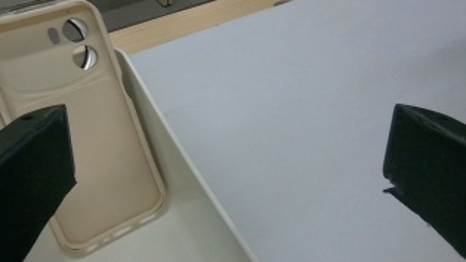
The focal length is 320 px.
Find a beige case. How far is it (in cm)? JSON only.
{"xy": [45, 49], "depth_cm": 22.7}
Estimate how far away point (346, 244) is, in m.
0.235
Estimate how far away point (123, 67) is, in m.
0.256
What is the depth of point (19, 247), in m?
0.068
